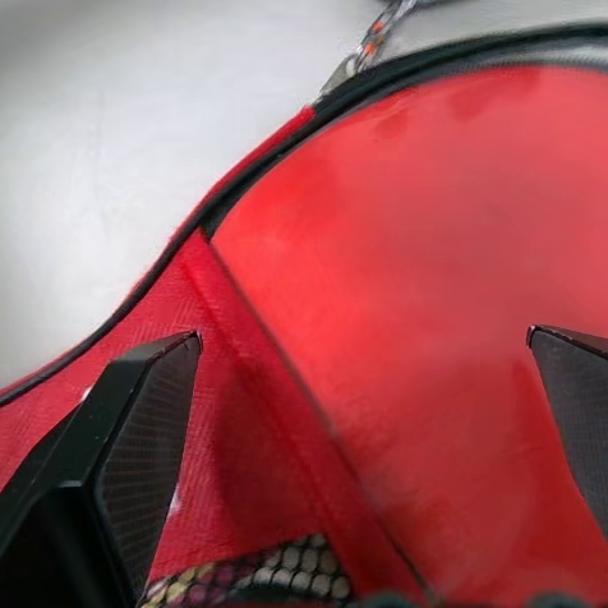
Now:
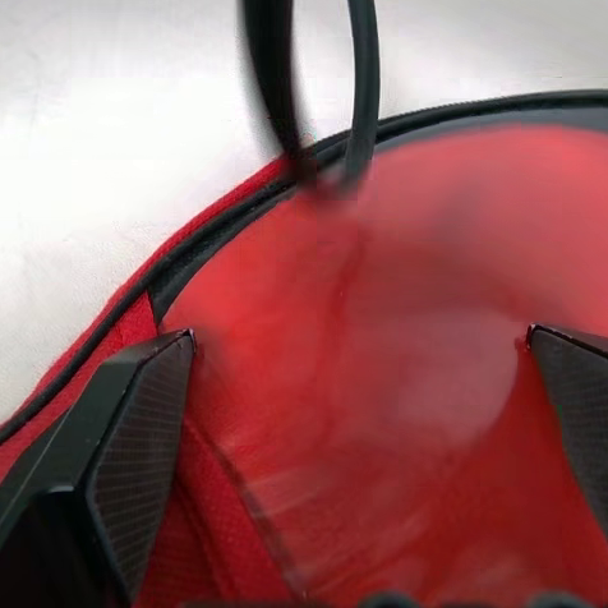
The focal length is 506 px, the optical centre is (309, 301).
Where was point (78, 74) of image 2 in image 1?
[132, 89]
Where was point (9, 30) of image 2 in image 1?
[78, 58]
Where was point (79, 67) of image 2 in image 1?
[133, 83]
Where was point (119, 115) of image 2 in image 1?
[165, 119]
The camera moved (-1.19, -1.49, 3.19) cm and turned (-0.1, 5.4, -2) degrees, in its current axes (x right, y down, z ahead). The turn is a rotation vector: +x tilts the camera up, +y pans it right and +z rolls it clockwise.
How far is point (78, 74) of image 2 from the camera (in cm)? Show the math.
Same point in image 1: (132, 89)
Lens distortion: small
With the camera's turn undone = (132, 89) rotated by (0.1, -5.4, 2) degrees = (84, 73)
Parallax in x = 84 − 78 = 6 px, too small to triangulate
Depth ≈ 15.6 cm
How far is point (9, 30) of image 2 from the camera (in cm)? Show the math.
Same point in image 1: (78, 58)
Lens distortion: small
With the camera's turn undone = (78, 58) rotated by (0.1, -5.4, 2) degrees = (27, 36)
Parallax in x = 27 − 9 = 18 px
Pixels from centre = 27 − 309 = -282 px
Depth = (focal length × move right − pixels from centre × move ahead) / parallax = (506 × (-1.19) − (-282) × 3.19) / 18 = (-602.14 − (-899.58)) / 18 = 297.44 / 18 = 16.5 cm
